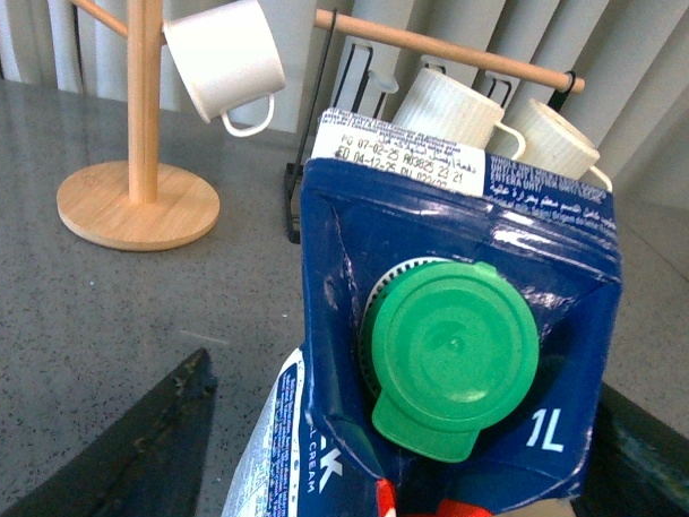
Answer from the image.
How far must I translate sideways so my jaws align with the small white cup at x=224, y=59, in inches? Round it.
3 inches left
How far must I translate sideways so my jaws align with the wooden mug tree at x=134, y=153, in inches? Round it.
6 inches left
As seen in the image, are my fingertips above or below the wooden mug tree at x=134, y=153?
Below
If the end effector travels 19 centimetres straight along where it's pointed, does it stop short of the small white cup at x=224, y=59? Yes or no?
Yes
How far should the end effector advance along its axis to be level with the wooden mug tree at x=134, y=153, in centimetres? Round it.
27 centimetres
